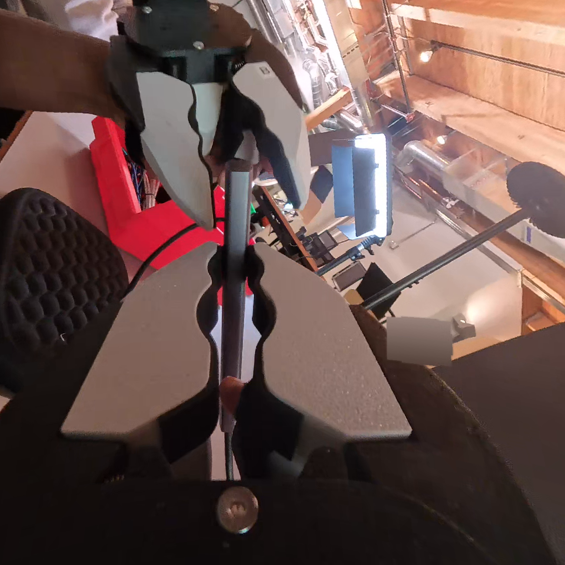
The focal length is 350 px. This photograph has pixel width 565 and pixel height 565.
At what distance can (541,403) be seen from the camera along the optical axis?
0.584 meters

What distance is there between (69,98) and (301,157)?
0.195 m

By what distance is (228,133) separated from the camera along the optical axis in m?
0.200

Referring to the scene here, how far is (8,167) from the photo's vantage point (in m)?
0.271

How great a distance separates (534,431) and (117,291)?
0.597 meters

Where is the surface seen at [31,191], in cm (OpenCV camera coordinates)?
(-20.4, -7.4, 25.3)

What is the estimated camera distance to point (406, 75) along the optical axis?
5167 mm

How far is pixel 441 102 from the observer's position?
4.543 m

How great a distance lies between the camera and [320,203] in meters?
3.132

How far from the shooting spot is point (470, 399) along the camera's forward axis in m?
0.602

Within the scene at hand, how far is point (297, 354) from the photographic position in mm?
82

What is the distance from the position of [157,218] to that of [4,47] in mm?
181

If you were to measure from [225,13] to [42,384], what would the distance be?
0.221 m

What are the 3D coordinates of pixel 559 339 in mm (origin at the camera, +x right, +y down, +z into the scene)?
(444, 90, 649)

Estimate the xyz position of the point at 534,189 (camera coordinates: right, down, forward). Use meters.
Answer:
(1.121, -0.434, 1.758)

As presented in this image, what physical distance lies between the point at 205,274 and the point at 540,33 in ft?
11.898

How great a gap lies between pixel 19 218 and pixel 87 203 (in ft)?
0.484

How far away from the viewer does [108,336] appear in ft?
0.260
